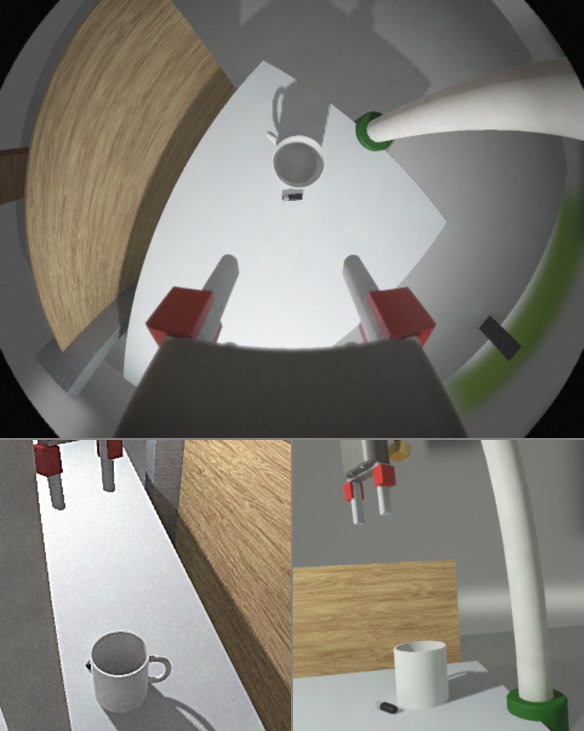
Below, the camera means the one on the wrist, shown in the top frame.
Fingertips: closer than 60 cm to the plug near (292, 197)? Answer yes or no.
Yes.

